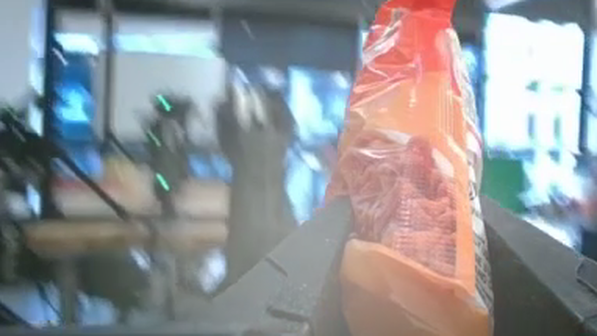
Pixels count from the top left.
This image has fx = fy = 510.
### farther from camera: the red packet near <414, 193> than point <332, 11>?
no

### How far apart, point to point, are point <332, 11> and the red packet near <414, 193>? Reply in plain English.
Roughly 163.9 inches in a straight line.

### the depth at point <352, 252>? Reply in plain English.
Estimated at 3.2 inches.

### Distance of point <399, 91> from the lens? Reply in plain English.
Looks like 3.9 inches.

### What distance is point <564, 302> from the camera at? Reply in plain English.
About 2.4 inches from the camera.

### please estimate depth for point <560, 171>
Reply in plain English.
159.3 inches.

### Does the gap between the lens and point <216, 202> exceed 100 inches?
no

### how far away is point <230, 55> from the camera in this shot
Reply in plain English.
Somewhere near 151.9 inches.

